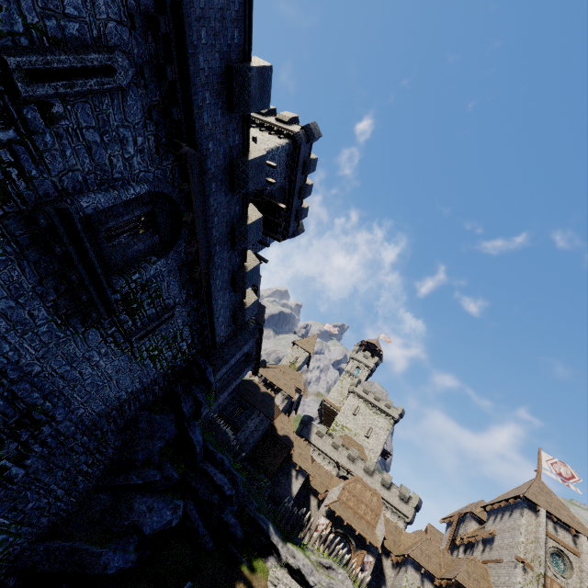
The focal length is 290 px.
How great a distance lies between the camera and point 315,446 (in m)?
48.4

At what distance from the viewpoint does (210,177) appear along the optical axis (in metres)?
11.2

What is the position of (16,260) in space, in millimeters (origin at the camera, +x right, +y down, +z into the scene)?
(-7155, -866, 7594)

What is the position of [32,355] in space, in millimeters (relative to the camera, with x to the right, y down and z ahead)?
(-8168, 1909, 9188)

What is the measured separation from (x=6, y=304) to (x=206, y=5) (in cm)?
973

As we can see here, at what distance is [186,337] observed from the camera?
15906 mm

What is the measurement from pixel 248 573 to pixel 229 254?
2117cm

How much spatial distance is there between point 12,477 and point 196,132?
13.2 meters

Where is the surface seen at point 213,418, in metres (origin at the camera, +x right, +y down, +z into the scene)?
(-6.62, 10.26, 24.22)

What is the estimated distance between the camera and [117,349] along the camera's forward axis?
39.6 ft

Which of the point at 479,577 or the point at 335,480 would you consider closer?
the point at 479,577

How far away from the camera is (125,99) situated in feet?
25.7

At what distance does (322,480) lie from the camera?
1389 inches

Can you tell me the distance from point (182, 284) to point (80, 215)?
5565 mm

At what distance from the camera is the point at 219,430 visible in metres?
23.9

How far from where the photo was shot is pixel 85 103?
23.5 feet

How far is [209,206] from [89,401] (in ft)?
31.0

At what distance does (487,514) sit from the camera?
105ft

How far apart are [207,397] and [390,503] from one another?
134 ft

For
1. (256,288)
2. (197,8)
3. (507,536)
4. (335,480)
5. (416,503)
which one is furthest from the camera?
(416,503)

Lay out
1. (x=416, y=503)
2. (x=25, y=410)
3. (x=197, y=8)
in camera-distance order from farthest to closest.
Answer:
(x=416, y=503) → (x=25, y=410) → (x=197, y=8)

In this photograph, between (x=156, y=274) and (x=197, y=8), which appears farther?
(x=156, y=274)

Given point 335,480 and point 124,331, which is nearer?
point 124,331
